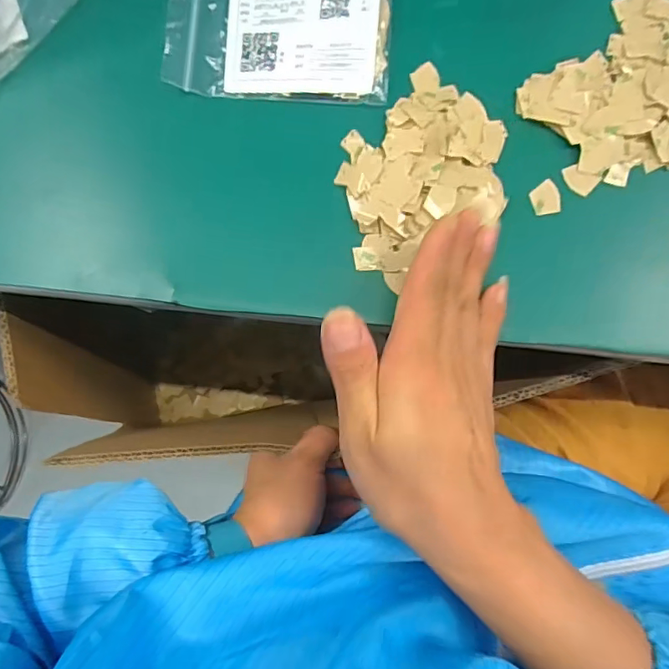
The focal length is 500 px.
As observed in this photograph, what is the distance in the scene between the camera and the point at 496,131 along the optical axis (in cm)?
28.7

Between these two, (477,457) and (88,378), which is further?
(88,378)

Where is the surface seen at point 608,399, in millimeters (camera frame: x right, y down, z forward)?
(209, 54, 403)

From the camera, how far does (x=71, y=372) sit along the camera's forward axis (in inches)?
15.65

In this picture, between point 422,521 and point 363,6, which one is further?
point 363,6

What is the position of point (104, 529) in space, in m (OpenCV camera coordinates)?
(-0.115, 0.098, 0.227)

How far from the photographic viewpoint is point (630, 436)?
0.39 meters

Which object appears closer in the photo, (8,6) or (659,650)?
(659,650)

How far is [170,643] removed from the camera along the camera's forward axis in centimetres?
17.4

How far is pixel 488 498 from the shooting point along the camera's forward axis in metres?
0.20

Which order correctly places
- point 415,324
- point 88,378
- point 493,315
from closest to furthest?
point 415,324 < point 493,315 < point 88,378

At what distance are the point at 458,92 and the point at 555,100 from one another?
4.9cm

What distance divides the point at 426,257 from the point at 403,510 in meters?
0.11

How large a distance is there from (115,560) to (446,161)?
26.2cm

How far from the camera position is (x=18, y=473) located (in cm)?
90.9

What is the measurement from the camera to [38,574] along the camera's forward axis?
21.0 cm

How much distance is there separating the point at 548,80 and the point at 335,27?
113 mm

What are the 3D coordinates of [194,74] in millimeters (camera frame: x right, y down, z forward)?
(-78, -139, 289)

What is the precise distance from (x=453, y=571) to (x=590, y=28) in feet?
0.93

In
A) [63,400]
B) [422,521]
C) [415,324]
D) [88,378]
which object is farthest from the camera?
[88,378]

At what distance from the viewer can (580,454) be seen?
0.37 meters

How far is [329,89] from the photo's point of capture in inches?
11.35

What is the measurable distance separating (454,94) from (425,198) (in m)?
0.06
